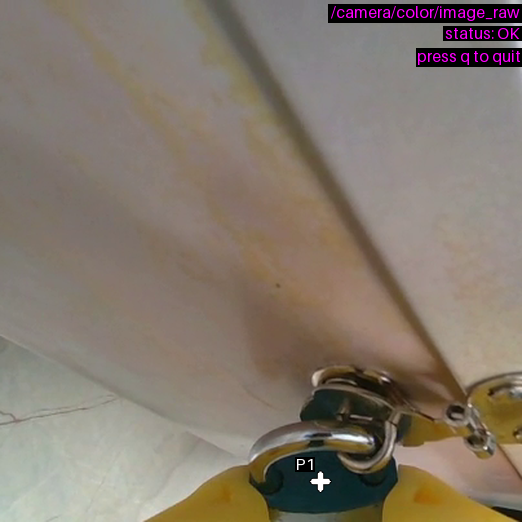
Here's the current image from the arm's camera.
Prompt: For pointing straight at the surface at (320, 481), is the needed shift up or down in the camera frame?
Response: Up

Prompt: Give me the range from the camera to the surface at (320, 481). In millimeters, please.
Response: 82 mm

